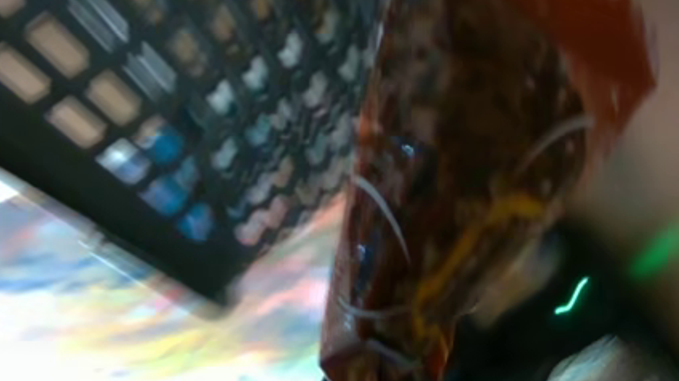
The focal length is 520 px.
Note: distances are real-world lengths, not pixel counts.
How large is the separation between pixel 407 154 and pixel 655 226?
0.815 ft

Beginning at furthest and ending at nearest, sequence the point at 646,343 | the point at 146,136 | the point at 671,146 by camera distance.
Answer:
the point at 646,343 > the point at 146,136 > the point at 671,146

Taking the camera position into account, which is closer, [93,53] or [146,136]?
[93,53]

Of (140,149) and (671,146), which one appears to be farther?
(140,149)

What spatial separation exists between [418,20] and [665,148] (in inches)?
7.63

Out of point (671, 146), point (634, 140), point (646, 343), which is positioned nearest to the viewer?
point (671, 146)

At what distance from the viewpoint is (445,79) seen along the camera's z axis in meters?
0.08

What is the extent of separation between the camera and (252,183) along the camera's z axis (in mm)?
342

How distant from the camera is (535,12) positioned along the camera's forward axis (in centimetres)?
8.4

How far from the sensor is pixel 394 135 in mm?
80

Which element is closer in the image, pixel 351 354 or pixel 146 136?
pixel 351 354

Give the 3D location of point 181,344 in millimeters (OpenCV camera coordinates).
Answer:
(-400, 393, 1311)

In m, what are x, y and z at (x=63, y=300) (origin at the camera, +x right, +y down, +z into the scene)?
(-0.546, 0.218, 1.029)

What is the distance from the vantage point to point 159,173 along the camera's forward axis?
30.5 cm

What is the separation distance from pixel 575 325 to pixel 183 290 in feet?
0.95

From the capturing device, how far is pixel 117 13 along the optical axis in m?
0.23

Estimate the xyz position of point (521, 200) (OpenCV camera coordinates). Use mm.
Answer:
(29, 2, 82)

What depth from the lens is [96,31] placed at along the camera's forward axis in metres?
0.23

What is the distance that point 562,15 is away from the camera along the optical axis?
85 mm

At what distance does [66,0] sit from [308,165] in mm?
173

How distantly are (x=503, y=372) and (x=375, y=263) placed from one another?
0.33 m

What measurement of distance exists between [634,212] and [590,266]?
4.52 inches

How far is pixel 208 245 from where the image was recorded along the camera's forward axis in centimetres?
36.6
